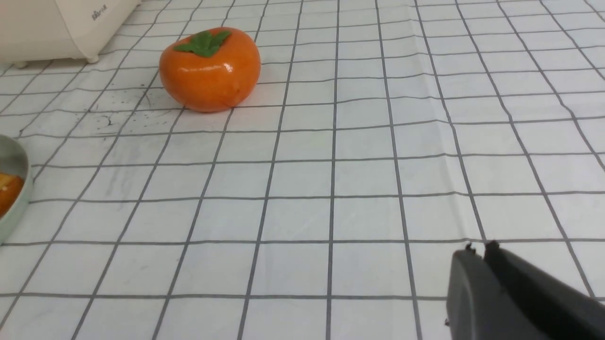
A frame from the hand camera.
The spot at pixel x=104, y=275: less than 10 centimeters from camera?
no

